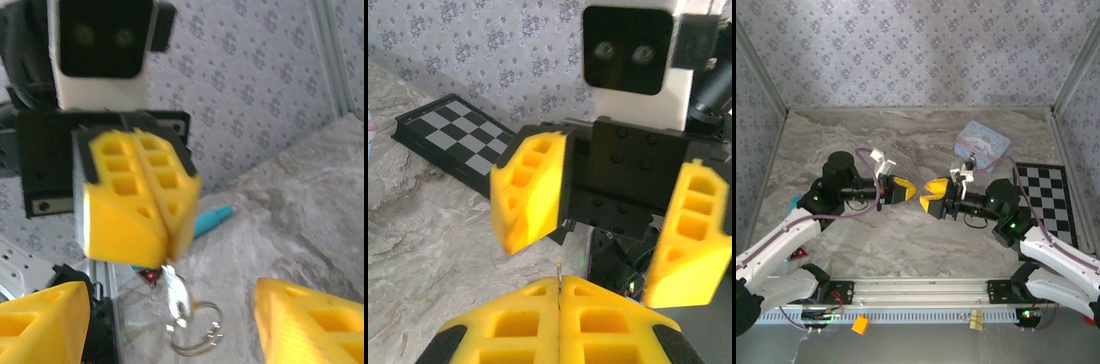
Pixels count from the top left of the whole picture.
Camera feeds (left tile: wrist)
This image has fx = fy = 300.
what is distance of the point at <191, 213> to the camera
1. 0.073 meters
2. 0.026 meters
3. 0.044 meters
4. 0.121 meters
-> 4. 0.121 meters
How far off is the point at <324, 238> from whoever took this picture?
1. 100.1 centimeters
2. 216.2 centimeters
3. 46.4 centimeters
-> 3. 46.4 centimeters
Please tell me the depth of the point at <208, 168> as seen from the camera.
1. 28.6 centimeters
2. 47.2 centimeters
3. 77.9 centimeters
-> 3. 77.9 centimeters
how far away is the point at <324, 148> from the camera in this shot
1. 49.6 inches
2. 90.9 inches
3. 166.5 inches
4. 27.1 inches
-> 4. 27.1 inches
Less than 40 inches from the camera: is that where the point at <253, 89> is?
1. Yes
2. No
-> 1. Yes
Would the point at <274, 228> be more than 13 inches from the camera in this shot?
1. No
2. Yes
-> 2. Yes
